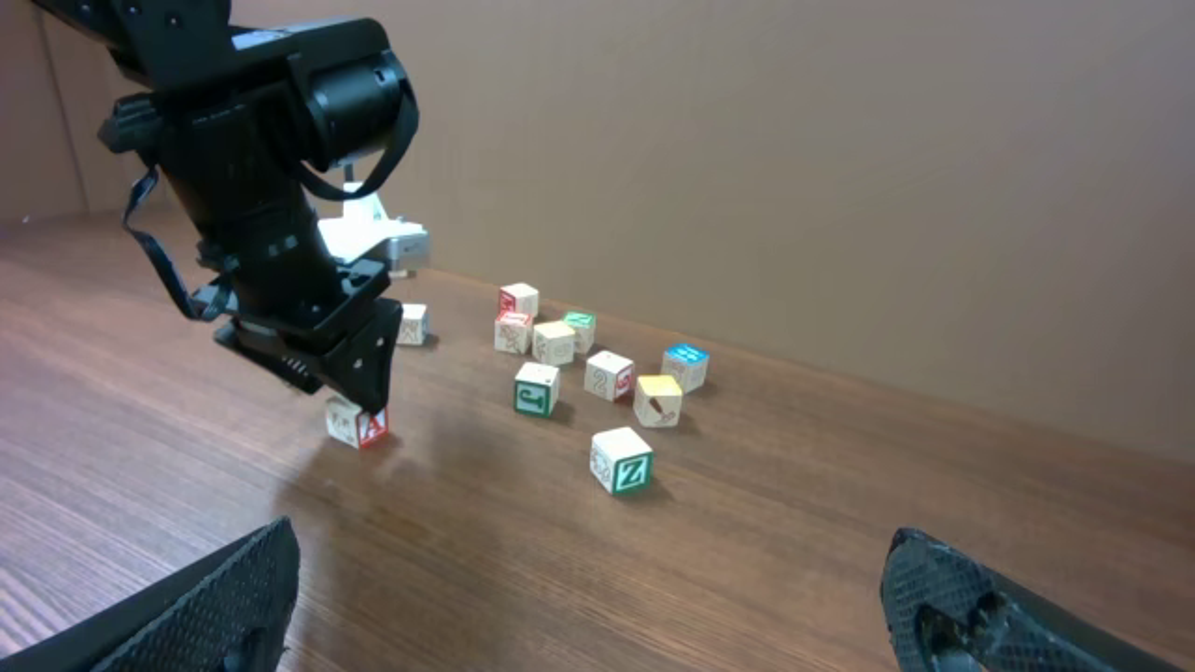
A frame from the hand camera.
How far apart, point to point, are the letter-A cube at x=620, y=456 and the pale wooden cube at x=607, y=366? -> 12.4 cm
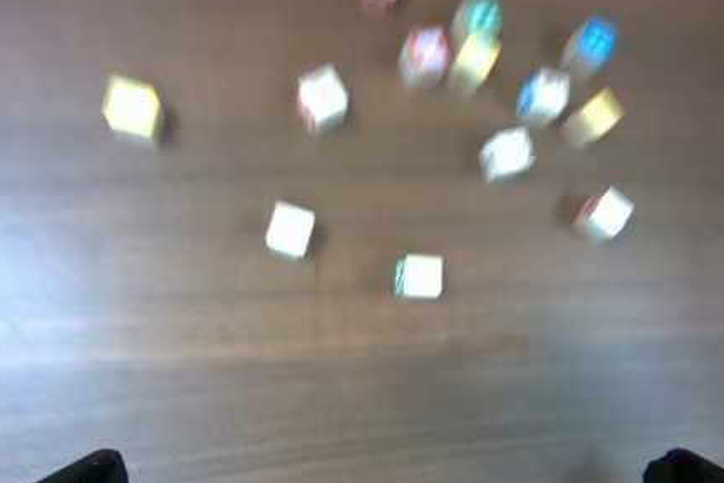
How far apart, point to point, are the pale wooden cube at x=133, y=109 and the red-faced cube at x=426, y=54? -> 23.5 cm
